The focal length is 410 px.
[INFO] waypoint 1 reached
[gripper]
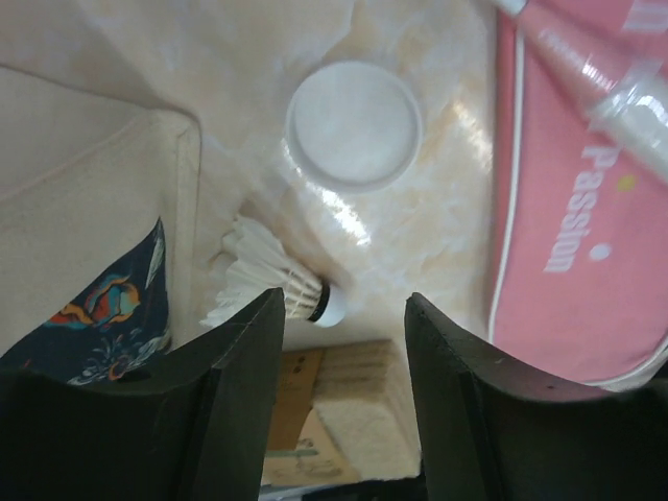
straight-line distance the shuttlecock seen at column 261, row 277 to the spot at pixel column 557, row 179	152 millimetres
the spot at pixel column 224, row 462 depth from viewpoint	82 millimetres
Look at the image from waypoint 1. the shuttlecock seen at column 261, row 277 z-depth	215 millimetres
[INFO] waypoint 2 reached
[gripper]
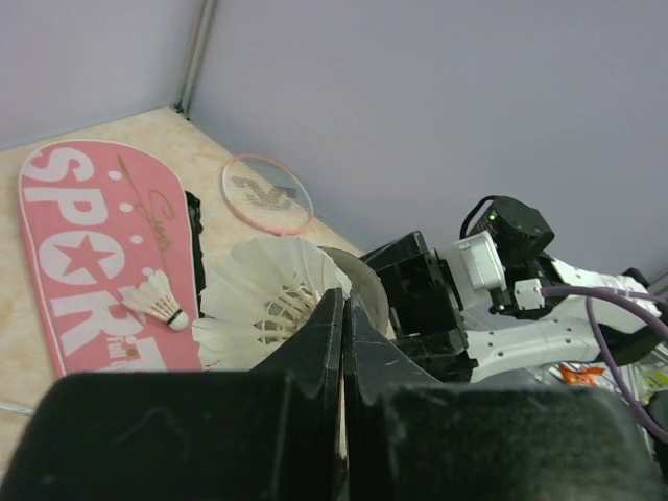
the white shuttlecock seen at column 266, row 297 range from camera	168 millimetres
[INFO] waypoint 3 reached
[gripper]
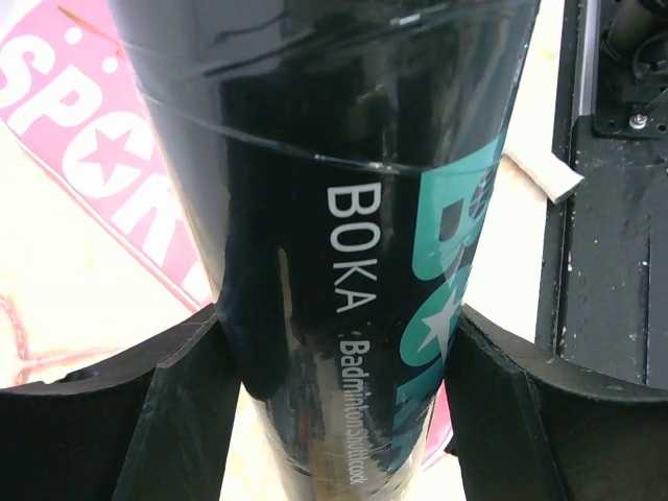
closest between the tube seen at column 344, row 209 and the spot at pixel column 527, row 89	the tube seen at column 344, row 209
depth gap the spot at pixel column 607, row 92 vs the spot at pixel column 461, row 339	265 millimetres
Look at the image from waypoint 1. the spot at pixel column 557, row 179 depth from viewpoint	186 millimetres
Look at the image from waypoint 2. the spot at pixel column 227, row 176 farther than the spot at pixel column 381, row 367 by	767 millimetres
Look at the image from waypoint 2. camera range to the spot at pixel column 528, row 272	423 millimetres
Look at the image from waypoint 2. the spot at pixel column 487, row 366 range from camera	578 millimetres
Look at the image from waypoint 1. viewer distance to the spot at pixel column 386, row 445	273 millimetres
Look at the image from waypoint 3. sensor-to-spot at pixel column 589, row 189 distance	364 millimetres
